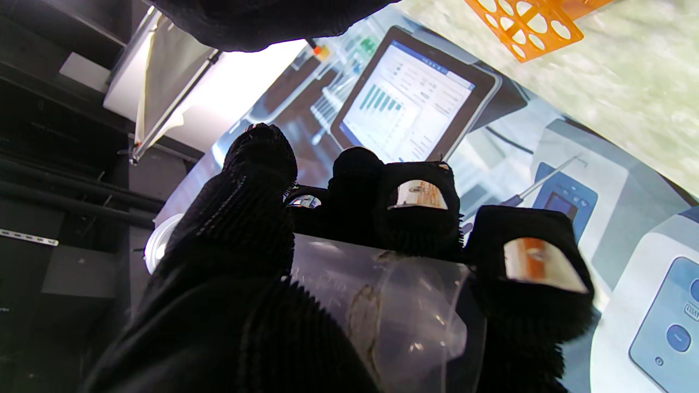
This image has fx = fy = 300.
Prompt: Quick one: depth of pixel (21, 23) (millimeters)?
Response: Maybe 3190 mm.

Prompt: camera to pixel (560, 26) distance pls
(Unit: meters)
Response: Around 0.202 m.

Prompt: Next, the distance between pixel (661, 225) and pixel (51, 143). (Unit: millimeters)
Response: approx 4503 mm

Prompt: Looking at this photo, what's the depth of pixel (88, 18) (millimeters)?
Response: The depth is 3489 mm.

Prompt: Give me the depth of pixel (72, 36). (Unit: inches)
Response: Somewhere near 137.2 in.

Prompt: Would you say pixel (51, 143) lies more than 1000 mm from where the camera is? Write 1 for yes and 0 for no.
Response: 1

